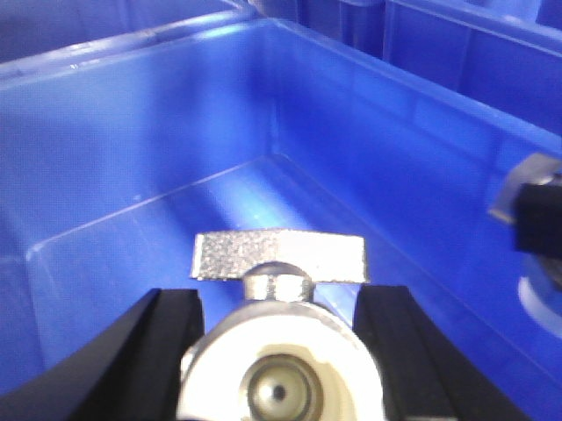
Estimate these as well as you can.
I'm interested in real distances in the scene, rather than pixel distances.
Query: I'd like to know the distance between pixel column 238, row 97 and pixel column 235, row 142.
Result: Around 5.1 centimetres.
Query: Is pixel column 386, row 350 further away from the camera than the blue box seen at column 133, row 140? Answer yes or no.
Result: No.
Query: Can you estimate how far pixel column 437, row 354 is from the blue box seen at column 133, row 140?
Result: It comes to 39.0 centimetres.
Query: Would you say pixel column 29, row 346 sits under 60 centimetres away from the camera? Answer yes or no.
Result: Yes.
